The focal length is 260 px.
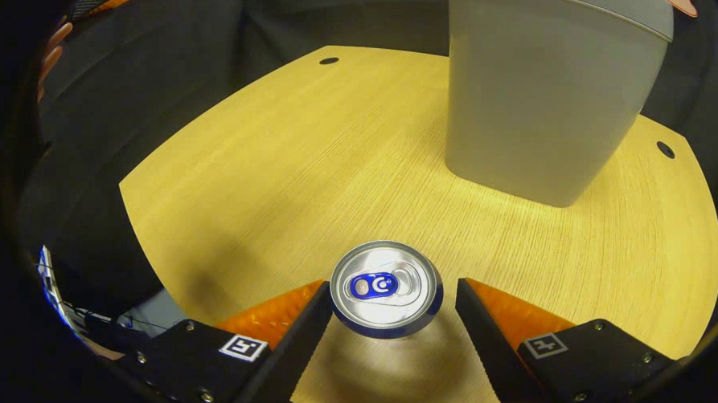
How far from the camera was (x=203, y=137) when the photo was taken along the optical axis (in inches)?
17.09

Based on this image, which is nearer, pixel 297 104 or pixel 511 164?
pixel 511 164

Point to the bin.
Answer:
[543,80]

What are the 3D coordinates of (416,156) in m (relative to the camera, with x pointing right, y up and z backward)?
(0.073, 0.066, -0.320)

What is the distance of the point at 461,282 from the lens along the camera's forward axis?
14.0 centimetres

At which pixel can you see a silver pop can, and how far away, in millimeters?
(386, 287), 134 millimeters

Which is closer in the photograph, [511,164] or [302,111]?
[511,164]

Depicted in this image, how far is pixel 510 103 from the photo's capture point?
6.91 inches

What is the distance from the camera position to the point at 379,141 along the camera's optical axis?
13.65 inches

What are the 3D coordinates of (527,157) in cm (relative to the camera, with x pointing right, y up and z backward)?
(16.6, 4.7, -21.1)

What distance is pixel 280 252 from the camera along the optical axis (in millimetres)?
262

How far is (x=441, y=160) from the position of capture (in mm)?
308

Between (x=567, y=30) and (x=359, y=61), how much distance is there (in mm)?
562

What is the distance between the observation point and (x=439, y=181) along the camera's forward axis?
0.947 ft

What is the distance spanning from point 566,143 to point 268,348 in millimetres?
273

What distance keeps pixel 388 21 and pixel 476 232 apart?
668mm

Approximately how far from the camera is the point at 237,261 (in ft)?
0.858

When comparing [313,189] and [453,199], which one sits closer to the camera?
[453,199]

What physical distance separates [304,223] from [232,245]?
95 mm
